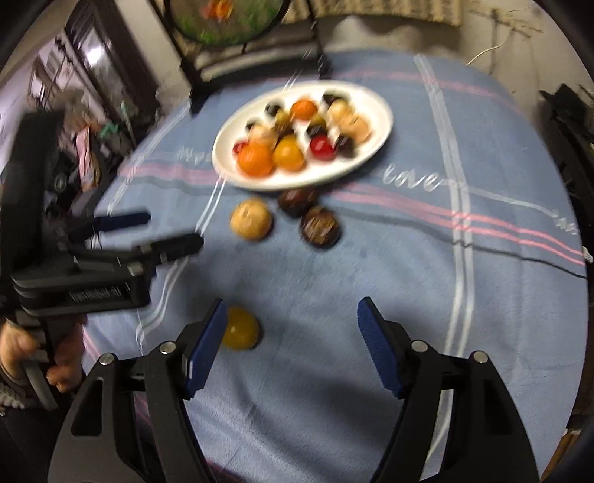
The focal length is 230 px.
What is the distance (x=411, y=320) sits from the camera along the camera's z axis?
166 millimetres

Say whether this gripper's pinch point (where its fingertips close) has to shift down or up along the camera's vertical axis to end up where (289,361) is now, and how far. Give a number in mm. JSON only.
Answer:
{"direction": "down", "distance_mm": 66}

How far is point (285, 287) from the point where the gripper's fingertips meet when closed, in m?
0.085

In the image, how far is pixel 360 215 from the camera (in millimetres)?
226

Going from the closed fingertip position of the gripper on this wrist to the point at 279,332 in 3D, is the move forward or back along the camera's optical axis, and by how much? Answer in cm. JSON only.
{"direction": "forward", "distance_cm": 6.3}

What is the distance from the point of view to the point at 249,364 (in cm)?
18.3

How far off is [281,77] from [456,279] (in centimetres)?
55.4

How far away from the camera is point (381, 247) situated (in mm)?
204

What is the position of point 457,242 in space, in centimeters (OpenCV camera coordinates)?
(15.8, 0.0, 18.0)

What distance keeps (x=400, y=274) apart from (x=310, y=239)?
9.0cm

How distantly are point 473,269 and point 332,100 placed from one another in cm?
29.1

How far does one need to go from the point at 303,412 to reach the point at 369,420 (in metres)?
0.055

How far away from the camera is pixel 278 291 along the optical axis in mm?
213

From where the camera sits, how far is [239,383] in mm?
175

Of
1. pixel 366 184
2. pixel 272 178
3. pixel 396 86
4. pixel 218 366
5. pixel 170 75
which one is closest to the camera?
pixel 218 366

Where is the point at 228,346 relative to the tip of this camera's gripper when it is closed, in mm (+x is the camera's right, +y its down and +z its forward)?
(-57, 52, 45)

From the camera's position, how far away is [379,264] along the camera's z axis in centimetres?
19.8

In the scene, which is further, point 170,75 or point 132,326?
point 170,75

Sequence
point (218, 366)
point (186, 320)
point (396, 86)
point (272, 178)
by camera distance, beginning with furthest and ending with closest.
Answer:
1. point (396, 86)
2. point (272, 178)
3. point (186, 320)
4. point (218, 366)

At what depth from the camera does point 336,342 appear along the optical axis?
0.176 metres

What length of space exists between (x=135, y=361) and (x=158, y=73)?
1848 millimetres

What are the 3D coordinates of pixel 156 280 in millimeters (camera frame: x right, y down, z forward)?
(-181, 49, 258)

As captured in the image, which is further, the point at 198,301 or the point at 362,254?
the point at 198,301

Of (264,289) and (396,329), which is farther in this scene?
(264,289)

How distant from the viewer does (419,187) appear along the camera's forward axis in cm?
22.2

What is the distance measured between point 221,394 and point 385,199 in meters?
0.256

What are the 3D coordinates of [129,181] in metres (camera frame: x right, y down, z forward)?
(-0.373, -0.137, 0.403)
